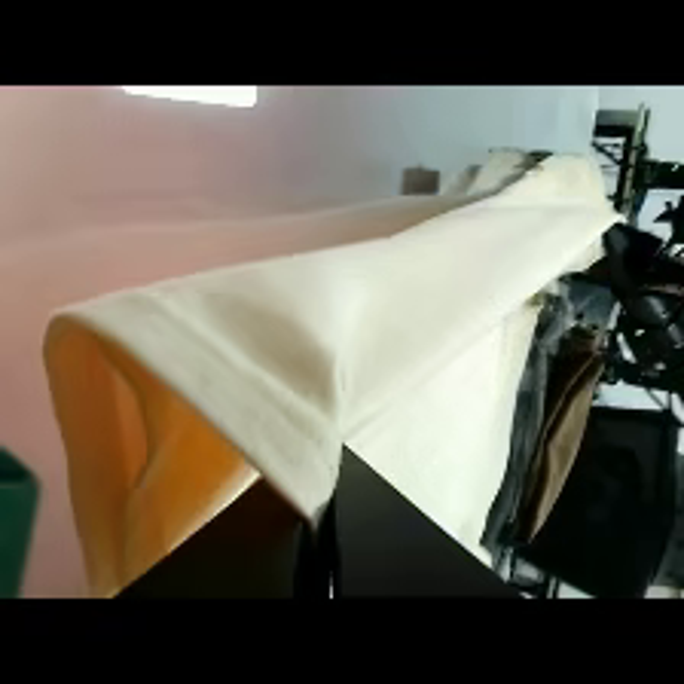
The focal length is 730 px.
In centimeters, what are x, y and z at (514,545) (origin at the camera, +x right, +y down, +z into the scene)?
(27.5, 27.0, 103.2)

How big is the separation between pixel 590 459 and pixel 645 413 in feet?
0.530

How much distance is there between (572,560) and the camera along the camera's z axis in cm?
169.9

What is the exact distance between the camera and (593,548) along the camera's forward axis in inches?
65.92

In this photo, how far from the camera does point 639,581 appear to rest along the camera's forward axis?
1626mm

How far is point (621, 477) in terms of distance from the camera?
1673mm

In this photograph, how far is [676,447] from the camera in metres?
1.636

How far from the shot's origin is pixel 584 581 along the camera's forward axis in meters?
1.686

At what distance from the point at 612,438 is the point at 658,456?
0.105 metres

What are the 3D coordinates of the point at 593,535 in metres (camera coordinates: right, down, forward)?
(0.629, 0.417, 1.676)

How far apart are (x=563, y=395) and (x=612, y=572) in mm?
881

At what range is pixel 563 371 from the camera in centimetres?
96.7

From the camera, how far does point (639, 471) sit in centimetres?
166.1

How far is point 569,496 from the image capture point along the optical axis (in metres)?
1.713

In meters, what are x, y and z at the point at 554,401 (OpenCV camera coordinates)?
(0.312, 0.063, 0.972)
